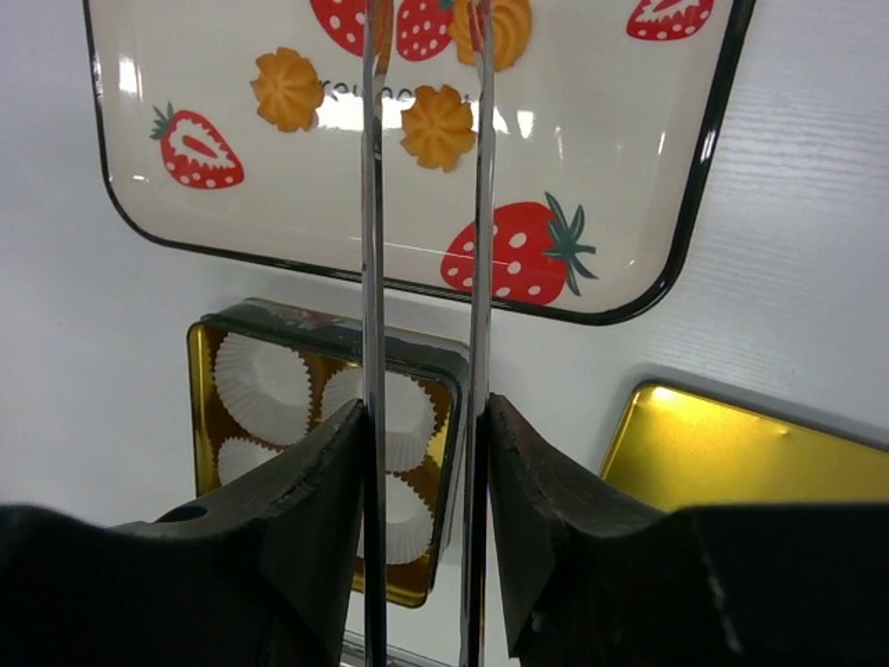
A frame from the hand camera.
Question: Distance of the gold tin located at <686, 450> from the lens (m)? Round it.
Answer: 0.32 m

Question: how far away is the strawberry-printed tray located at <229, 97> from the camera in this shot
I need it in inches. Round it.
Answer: 13 in

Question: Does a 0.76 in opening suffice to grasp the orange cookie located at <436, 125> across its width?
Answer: no

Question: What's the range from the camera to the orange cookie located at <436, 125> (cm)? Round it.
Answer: 30 cm

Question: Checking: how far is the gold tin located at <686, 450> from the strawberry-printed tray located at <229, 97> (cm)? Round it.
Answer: 34 cm

